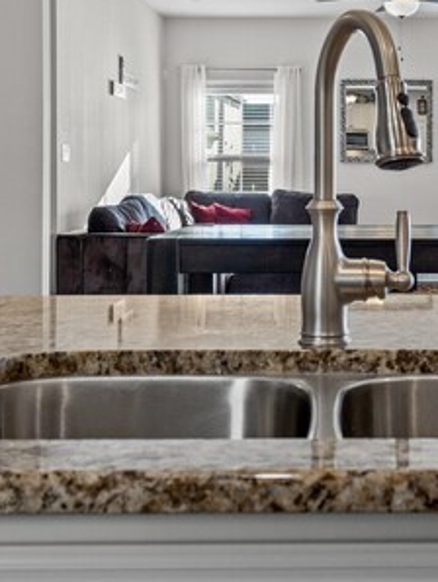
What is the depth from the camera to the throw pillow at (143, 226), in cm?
588.7
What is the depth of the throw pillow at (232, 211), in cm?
821.1
